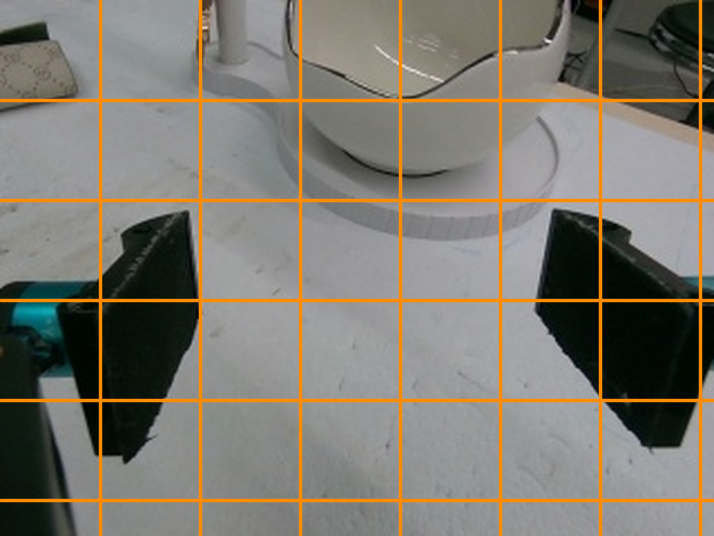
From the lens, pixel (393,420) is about 17.7 cm away.
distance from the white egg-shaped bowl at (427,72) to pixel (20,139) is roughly 23.8 cm
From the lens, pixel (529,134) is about 30.4 cm away.
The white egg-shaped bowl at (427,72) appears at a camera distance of 29.2 cm.
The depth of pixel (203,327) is 19.3 cm.
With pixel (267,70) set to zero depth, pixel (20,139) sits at -5.5 cm.
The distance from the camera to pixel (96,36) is 36.5 cm.
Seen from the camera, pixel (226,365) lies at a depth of 18.3 cm.
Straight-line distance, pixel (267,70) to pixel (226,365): 21.6 cm.
